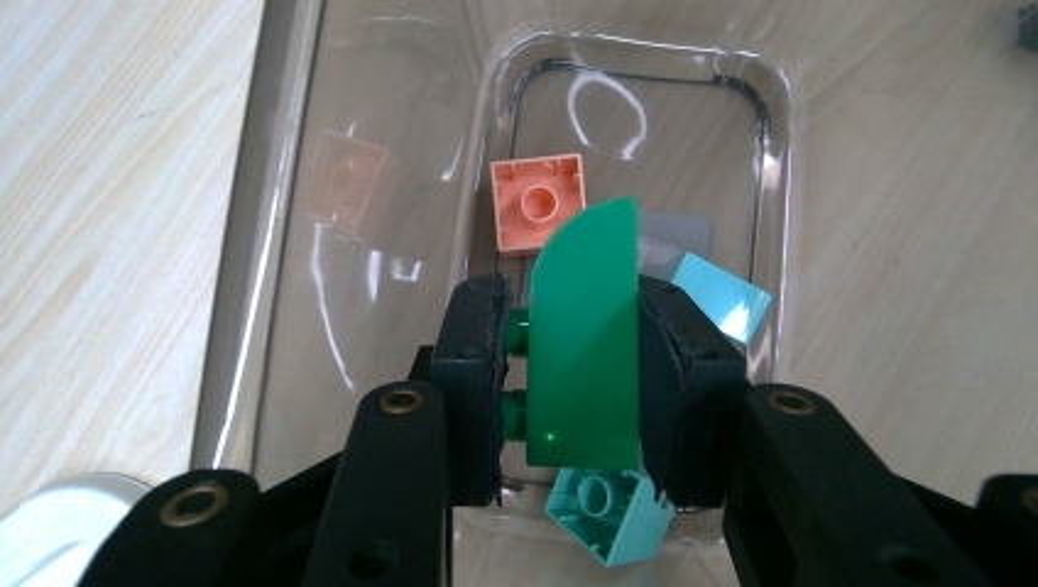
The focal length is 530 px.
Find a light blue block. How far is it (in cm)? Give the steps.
Location: (723, 299)
Opposite edges: (673, 279), (759, 321)
Apparent size = sqrt((759 - 673)^2 + (321 - 279)^2) = 96 px
Physical size ≈ 3.1 cm
Distance from the camera = focal length * physical size / apparent size = 530 * 3.1 / 96 = 17.1 cm
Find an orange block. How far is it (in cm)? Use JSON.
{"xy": [534, 204], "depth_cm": 19.0}
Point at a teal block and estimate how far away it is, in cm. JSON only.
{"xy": [605, 514], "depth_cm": 17.5}
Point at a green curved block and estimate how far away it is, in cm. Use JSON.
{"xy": [586, 341], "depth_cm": 9.4}
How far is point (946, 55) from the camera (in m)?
0.22
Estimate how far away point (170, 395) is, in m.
0.21
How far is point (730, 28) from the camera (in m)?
0.22
